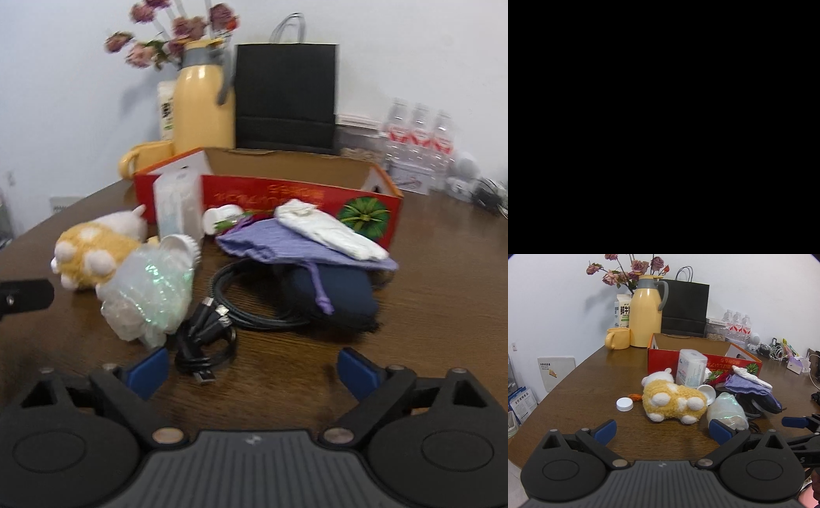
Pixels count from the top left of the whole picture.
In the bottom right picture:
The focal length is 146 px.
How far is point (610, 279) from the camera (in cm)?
46.2
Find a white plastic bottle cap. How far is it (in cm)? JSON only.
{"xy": [624, 404], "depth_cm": 24.7}
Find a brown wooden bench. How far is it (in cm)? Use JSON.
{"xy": [586, 390], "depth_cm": 28.5}
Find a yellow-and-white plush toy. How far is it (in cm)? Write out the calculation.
Position in the image: (673, 400)
Edge pixels: (655, 421), (681, 385)
Size in the image = √((681 - 655)² + (421 - 385)²) = 44 px
Physical size ≈ 6.9 cm
Depth = focal length · physical size / size in the image = 146 · 6.9 / 44 = 22.9 cm
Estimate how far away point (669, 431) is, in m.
0.214
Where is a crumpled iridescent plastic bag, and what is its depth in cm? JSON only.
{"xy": [726, 408], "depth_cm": 18.6}
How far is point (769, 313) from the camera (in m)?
0.694
